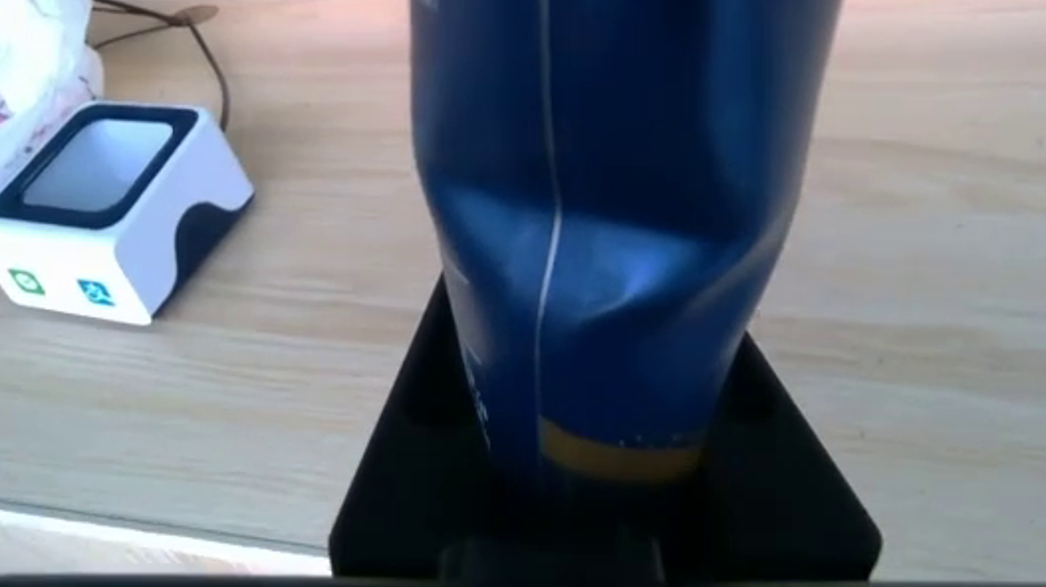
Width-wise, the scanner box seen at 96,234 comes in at 14.4 cm.
